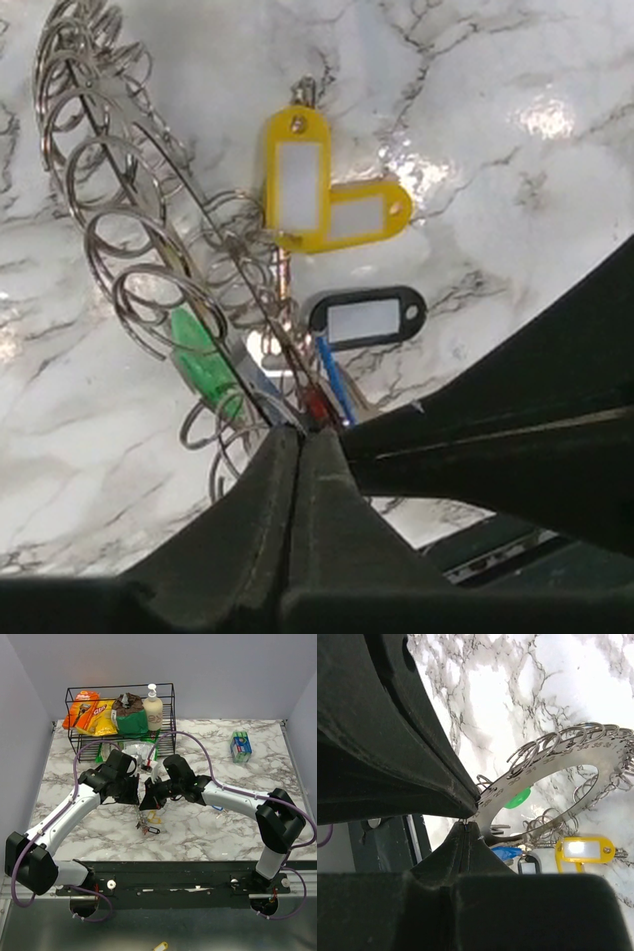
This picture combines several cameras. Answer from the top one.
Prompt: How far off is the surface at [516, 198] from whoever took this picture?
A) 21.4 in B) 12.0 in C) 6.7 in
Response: B)

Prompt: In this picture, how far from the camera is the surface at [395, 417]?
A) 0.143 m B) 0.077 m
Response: A)

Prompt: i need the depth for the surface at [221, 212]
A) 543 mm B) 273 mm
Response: B)

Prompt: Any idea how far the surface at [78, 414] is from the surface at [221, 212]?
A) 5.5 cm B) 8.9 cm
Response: B)

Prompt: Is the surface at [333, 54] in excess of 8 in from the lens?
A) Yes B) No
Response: A)

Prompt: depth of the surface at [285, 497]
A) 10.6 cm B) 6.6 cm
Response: A)

